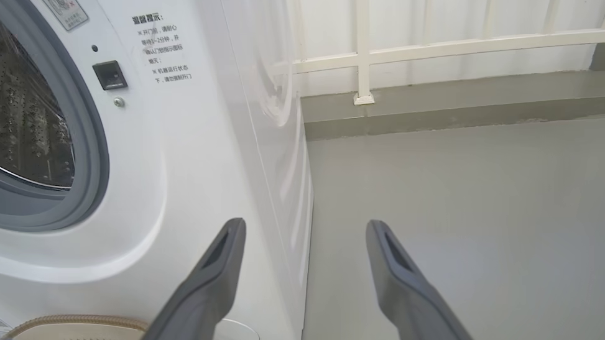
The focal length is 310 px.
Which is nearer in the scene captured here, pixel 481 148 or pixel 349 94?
pixel 481 148

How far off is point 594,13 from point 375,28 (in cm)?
66.2

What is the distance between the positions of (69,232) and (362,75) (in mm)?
878

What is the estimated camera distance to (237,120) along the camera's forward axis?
0.252 metres

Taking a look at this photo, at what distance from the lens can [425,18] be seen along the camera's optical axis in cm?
94.6

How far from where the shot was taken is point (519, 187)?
28.69 inches

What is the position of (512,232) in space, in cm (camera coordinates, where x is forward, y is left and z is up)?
(62.0, -42.7, -12.8)

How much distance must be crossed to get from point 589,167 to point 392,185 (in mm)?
486

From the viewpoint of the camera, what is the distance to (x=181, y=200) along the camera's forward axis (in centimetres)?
28.8

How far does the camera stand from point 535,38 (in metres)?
0.923

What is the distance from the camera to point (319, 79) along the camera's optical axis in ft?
3.642

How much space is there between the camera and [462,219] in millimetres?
670

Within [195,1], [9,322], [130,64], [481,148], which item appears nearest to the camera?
[195,1]

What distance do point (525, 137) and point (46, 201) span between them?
1116mm

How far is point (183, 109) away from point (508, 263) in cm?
61.6

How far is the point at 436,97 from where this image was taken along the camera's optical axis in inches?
41.33

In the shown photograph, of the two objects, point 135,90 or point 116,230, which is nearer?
point 135,90

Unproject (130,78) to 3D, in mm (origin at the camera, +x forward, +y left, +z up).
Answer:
(241, 137, 73)

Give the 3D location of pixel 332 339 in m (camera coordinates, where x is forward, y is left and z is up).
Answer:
(0.488, -0.049, -0.275)

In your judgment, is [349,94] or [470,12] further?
[349,94]

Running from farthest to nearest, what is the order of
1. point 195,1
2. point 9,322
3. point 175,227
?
point 9,322
point 175,227
point 195,1

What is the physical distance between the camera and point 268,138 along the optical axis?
1.141ft
